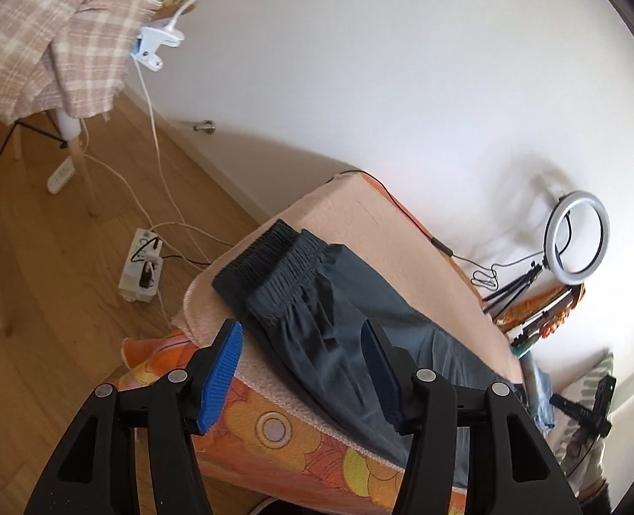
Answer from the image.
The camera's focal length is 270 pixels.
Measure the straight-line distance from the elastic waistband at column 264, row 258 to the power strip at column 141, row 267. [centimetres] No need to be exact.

That's roughly 37 centimetres.

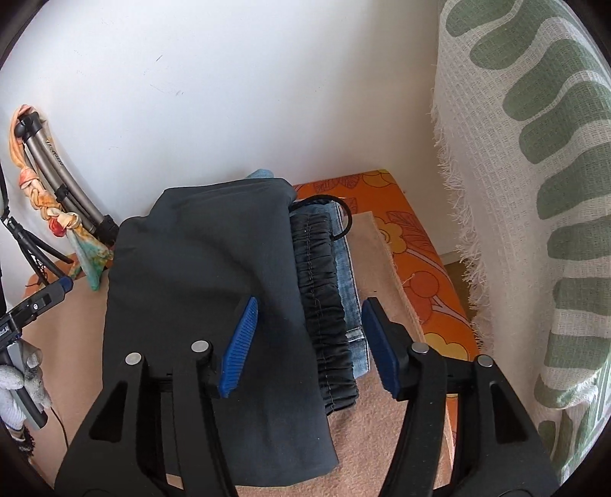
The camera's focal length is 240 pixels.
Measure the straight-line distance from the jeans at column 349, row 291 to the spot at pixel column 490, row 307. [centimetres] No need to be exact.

That's roughly 15 centimetres.

